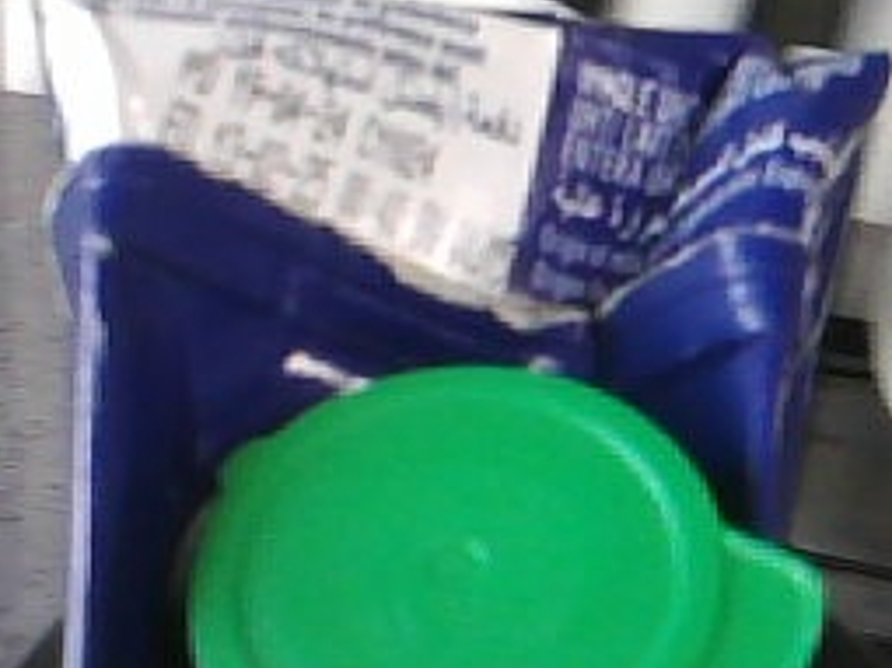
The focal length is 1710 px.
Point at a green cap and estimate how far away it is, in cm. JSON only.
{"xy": [491, 641], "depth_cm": 8.5}
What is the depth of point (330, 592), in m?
0.09
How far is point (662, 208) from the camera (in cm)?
10.1
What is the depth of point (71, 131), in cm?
9.6
